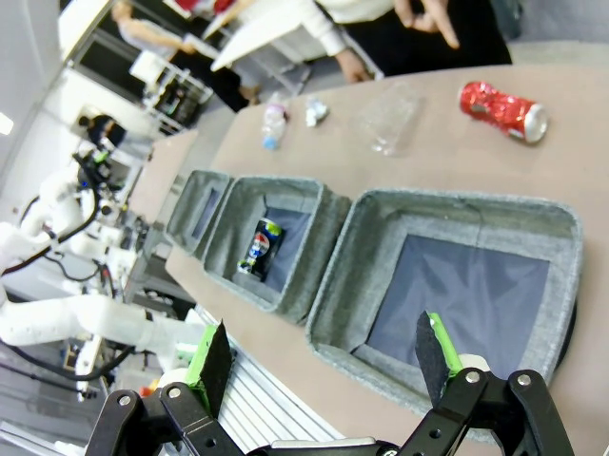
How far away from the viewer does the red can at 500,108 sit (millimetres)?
Approximately 381 mm.
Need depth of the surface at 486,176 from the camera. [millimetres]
I'd say 414 mm.
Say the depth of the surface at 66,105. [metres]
Estimated at 4.367 m.
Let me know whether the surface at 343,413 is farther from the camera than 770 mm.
No.
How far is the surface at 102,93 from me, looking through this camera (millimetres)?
I'd say 4676 mm.
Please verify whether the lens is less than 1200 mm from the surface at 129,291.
No.
